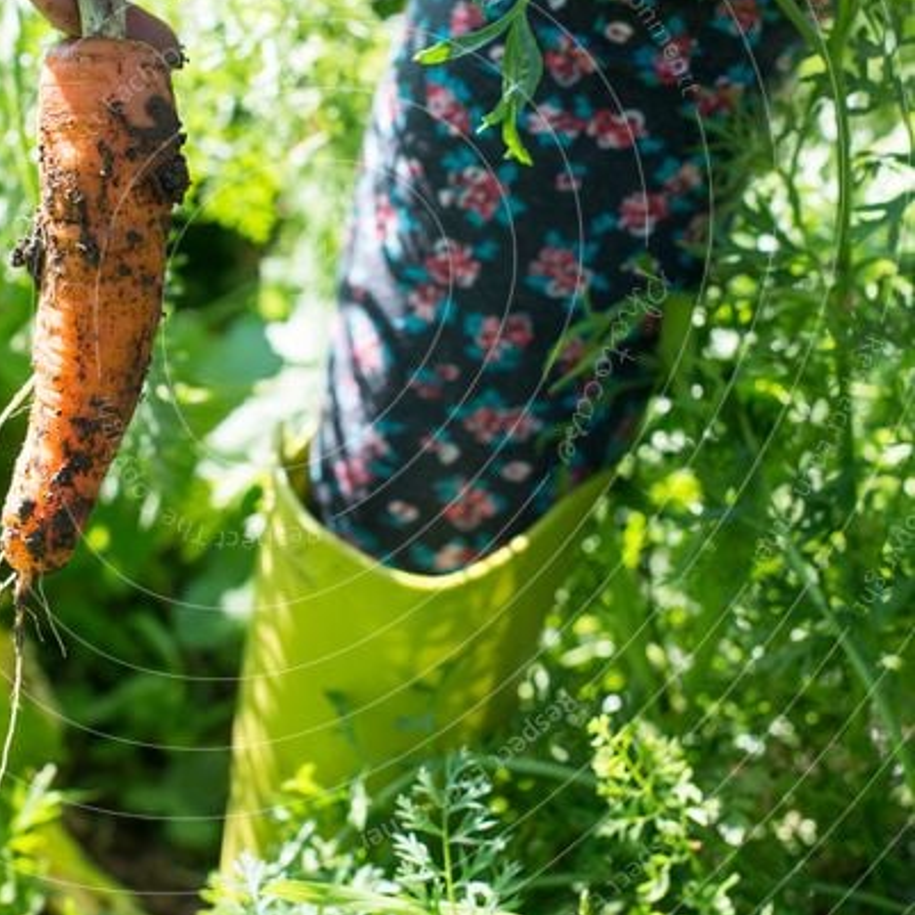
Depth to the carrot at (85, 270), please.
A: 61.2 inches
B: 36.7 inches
B: 36.7 inches
